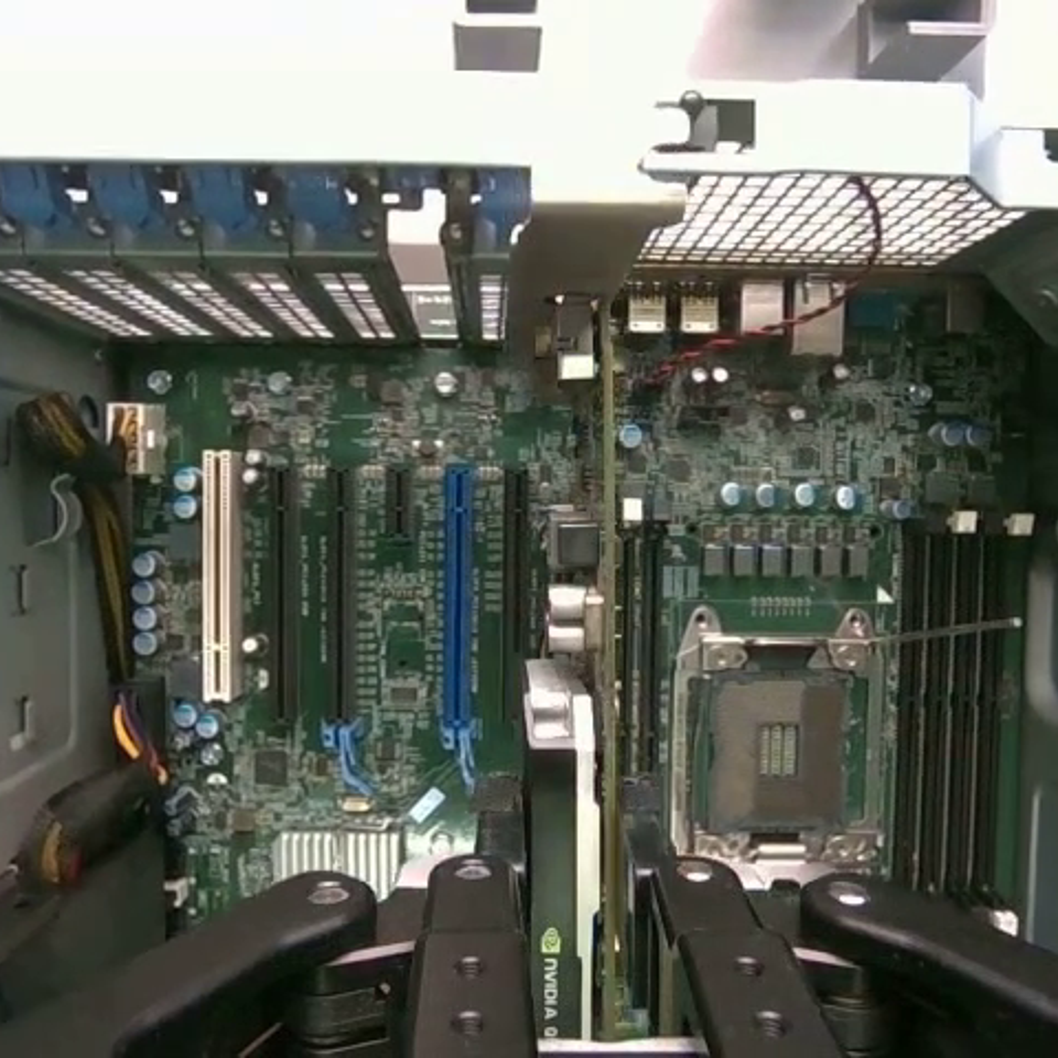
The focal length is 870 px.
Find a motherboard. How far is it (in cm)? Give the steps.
Pixel: (373, 530)
Endpoints: (132, 619), (1013, 588)
Span in the image = √((1013 - 132)² + (619 - 588)²) = 882 px
Real span ≈ 31.1 cm
Distance = focal length × real span / span in the image = 870 × 31.1 / 882 = 30.7 cm
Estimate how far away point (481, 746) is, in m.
0.307
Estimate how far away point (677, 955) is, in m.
0.089
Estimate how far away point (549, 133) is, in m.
0.157
